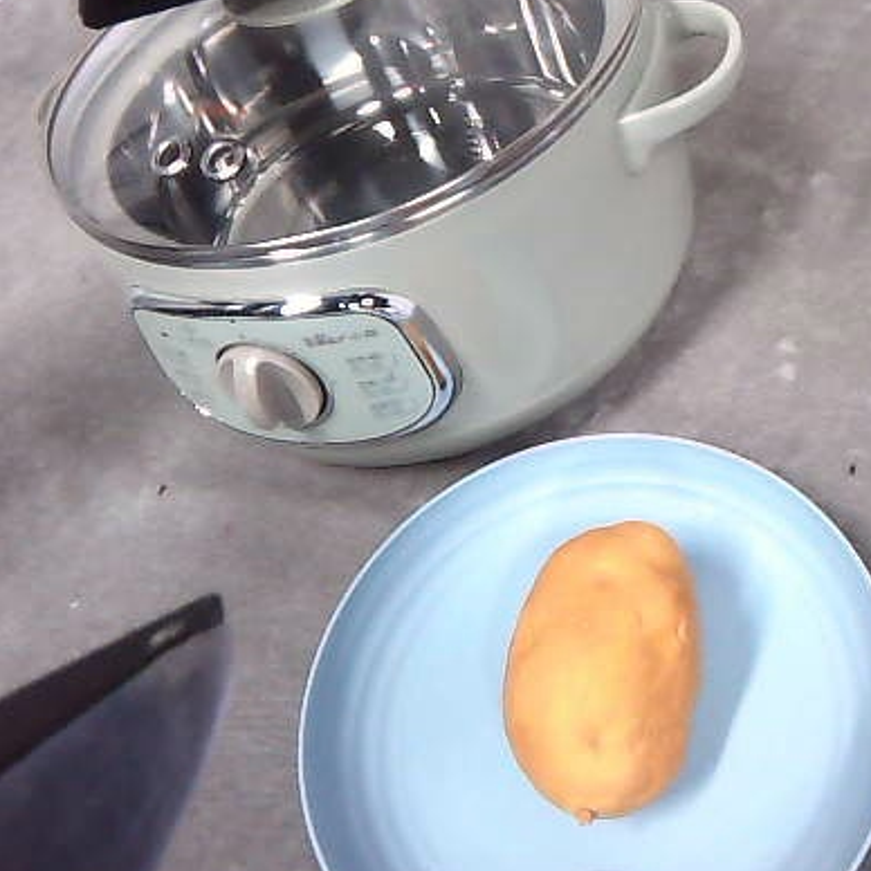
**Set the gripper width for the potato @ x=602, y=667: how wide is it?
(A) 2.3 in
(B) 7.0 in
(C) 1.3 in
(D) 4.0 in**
A

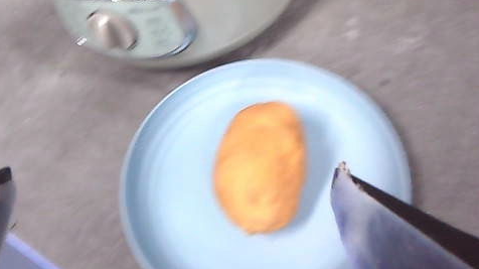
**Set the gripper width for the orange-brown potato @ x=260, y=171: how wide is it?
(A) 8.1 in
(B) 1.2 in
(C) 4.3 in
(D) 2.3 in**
D

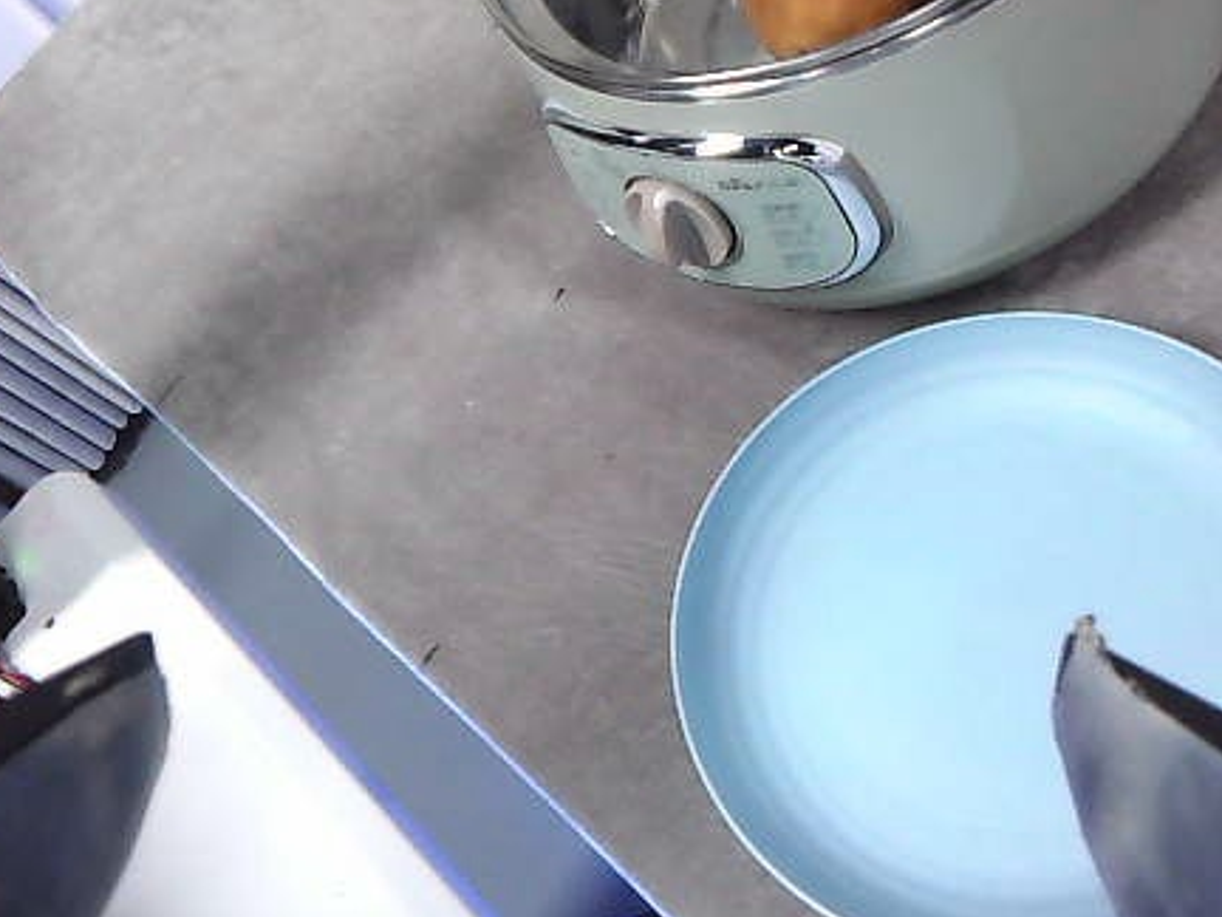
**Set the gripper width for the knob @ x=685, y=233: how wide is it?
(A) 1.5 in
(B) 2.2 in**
A

